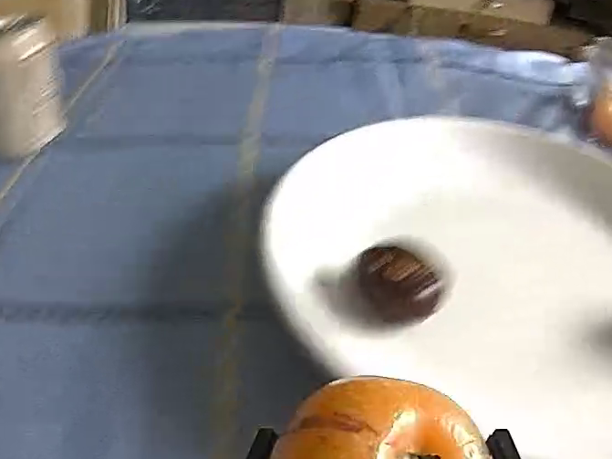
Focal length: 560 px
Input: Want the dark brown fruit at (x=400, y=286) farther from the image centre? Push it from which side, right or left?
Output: left
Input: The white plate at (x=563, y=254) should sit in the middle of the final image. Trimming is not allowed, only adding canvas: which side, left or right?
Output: right
